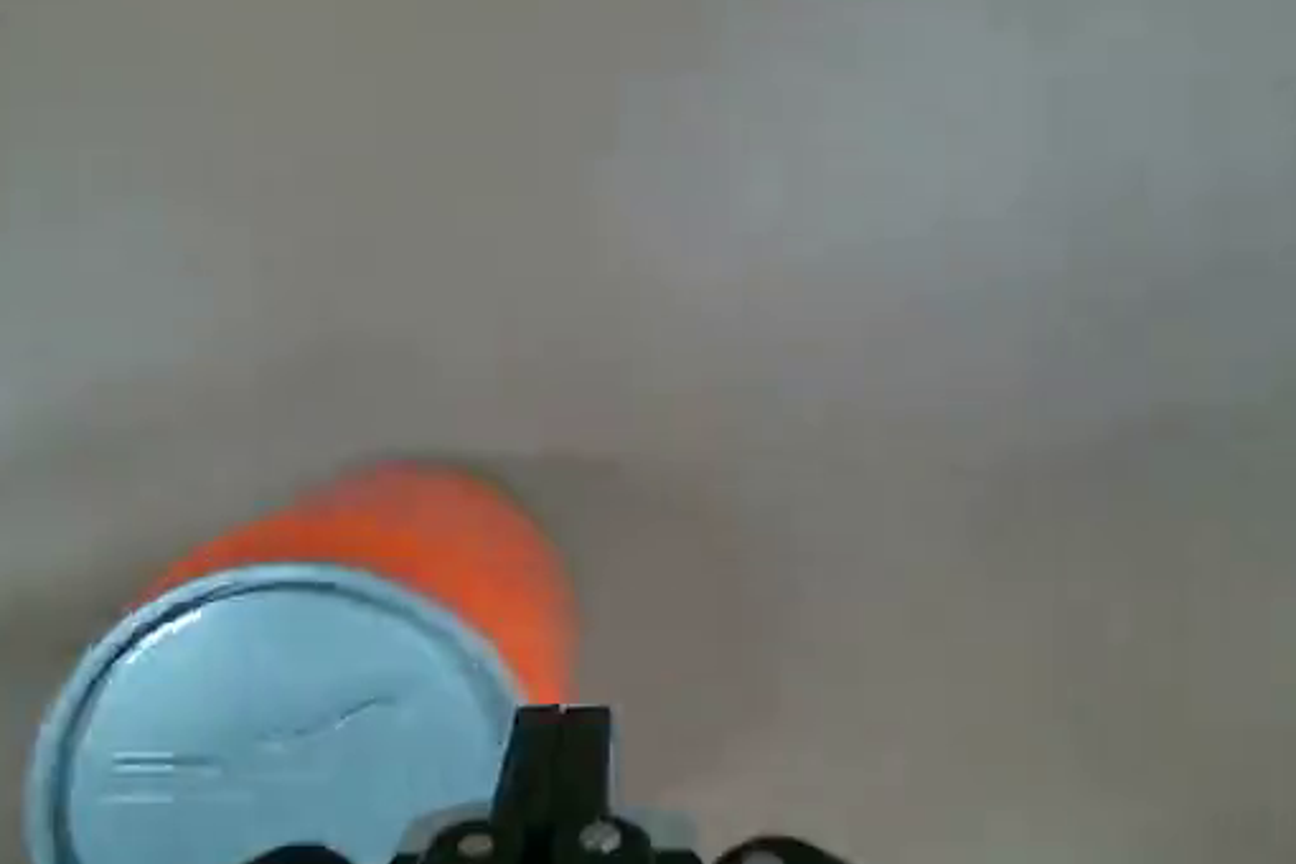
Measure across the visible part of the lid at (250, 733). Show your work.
True size ≈ 15.9 cm
Endpoints: (28, 784), (509, 676)
Size in pixels = sqrt((509 - 28)^2 + (784 - 676)^2) = 493 px
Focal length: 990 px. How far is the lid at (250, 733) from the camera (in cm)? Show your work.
Depth = focal length * true size / size in pixels = 990 * 15.9 / 493 = 31.9 cm
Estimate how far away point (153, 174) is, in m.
0.50
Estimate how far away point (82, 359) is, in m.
0.51
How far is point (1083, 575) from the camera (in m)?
0.54
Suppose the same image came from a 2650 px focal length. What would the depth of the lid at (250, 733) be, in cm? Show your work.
Depth = focal length * true size / size in pixels = 2650 * 15.9 / 493 = 85.5 cm
